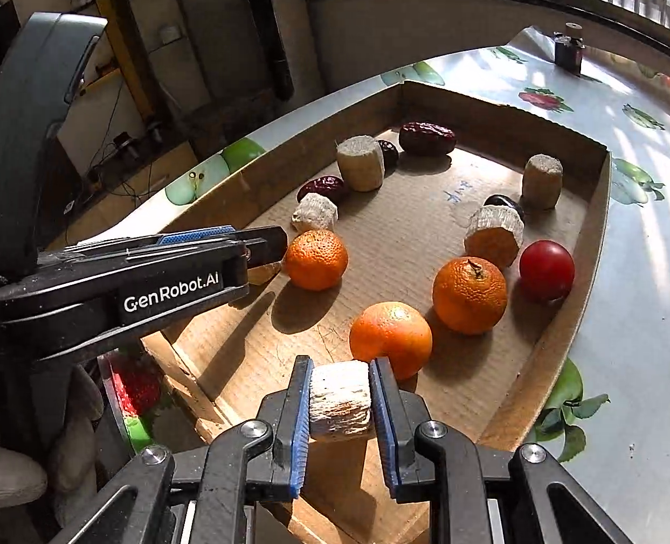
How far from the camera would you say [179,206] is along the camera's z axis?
0.241m

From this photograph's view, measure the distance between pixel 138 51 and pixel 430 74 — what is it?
172.8 centimetres

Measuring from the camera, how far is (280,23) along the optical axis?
4.467 feet

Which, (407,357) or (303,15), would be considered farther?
(303,15)

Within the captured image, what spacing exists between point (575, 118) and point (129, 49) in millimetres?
1926

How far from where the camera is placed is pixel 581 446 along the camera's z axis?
0.101 m

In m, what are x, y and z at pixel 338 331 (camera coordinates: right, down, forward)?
(0.002, 0.029, 0.158)

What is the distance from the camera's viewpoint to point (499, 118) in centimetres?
23.0

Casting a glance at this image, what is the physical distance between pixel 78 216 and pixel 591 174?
171.9 cm

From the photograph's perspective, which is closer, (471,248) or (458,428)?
(458,428)

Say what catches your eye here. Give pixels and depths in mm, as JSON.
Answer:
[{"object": "orange", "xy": [390, 339], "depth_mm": 122}]

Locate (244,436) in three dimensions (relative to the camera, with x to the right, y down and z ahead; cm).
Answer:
(-2.2, 4.1, 7.2)

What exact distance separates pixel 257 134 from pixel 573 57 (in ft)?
1.881

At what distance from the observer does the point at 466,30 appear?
40.64 inches

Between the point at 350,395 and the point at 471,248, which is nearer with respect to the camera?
the point at 350,395

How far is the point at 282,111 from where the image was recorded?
1765 mm

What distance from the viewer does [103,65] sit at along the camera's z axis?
1168 millimetres

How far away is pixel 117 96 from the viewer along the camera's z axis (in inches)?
52.30
